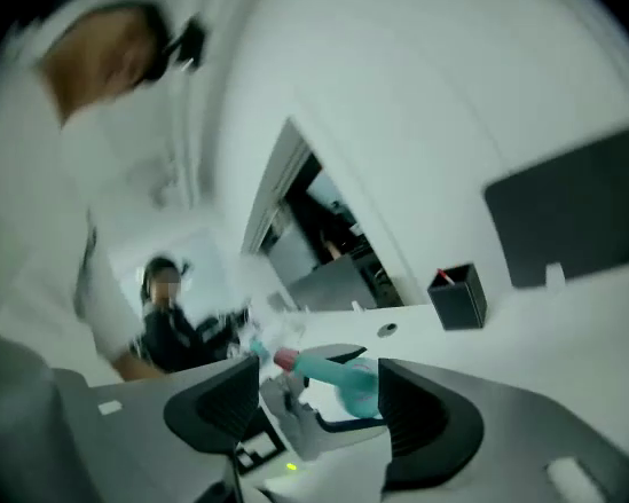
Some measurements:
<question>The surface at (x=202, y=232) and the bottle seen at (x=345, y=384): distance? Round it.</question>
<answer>266cm.</answer>
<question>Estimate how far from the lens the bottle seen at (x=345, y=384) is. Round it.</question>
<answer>15cm.</answer>
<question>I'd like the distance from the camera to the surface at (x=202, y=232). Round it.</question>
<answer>222cm.</answer>
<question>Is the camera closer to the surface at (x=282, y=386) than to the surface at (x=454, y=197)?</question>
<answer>Yes.</answer>
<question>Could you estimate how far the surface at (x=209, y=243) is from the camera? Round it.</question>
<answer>223cm.</answer>
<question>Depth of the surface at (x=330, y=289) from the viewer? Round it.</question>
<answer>77cm.</answer>
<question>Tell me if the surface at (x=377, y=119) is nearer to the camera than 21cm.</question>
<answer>No.</answer>
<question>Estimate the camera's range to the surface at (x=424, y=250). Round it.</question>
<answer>57cm.</answer>
